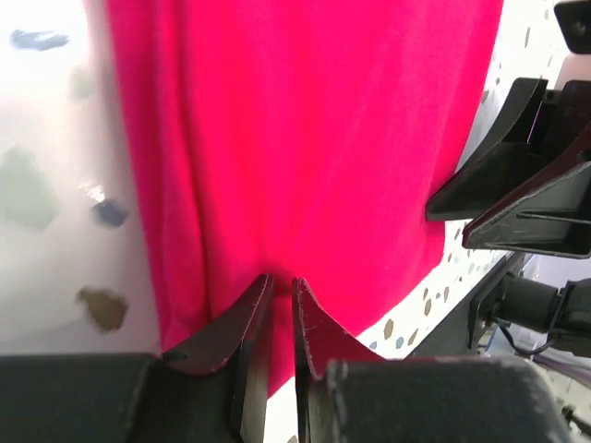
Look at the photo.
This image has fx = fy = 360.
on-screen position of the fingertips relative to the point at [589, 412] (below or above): above
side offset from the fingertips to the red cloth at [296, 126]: 0.3 in right
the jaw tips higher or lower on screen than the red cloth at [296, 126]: lower
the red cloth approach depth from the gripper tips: 1.7 in
